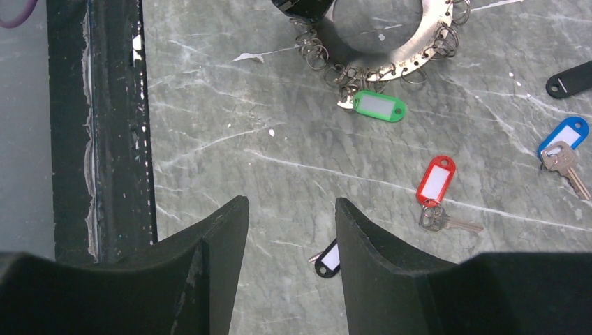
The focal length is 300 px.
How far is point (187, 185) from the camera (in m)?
0.31
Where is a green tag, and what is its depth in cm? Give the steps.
Pixel: (375, 105)
Opposite edges: (353, 100), (404, 112)
Apparent size = sqrt((404 - 353)^2 + (112 - 100)^2) = 52 px
Actual size: about 4.8 cm
Depth = focal length * actual size / apparent size = 300 * 4.8 / 52 = 27.7 cm
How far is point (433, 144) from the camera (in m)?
0.28
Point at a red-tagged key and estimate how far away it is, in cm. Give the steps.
Pixel: (440, 170)
Opposite edges: (424, 205), (447, 156)
Apparent size = sqrt((447 - 424)^2 + (205 - 156)^2) = 54 px
Actual size: about 4.9 cm
Depth = focal length * actual size / apparent size = 300 * 4.9 / 54 = 27.2 cm
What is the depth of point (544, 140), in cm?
26.3
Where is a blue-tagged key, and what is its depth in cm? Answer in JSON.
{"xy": [570, 132], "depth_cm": 25.8}
